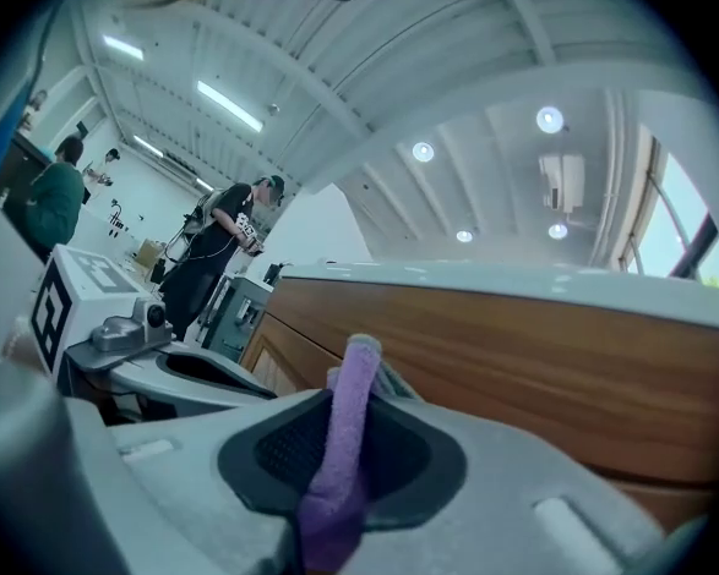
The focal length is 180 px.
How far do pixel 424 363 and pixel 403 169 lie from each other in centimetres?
716.5

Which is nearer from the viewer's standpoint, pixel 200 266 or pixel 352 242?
pixel 200 266

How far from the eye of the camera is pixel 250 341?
0.974 ft

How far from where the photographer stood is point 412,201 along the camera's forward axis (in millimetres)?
7011

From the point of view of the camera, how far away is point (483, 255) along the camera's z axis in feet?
21.704

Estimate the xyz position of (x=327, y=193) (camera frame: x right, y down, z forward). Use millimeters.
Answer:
(-722, -2198, 4054)

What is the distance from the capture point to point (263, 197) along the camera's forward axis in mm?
1356

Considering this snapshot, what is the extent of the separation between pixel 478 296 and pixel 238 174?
521.9 cm

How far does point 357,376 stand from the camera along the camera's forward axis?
79 millimetres

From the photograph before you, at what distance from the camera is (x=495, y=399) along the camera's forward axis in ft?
0.229

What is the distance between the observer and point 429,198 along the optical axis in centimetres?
648.5

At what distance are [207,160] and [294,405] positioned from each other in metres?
5.755

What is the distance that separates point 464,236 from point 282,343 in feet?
22.496

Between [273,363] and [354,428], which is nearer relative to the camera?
[354,428]

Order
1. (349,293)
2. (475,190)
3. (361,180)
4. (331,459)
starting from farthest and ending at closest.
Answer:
(361,180) → (475,190) → (349,293) → (331,459)

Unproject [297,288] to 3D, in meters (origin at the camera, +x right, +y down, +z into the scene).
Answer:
(-0.094, 0.000, 0.270)

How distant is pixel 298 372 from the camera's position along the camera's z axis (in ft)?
0.564

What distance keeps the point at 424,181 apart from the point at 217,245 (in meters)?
6.753

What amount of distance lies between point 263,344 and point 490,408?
284 mm

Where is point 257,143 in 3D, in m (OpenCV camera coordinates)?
(-1.719, -2.543, 2.523)

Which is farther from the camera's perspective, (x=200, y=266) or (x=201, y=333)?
(x=201, y=333)

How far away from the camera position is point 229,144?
2455 mm

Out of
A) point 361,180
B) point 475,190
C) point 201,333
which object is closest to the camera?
point 201,333
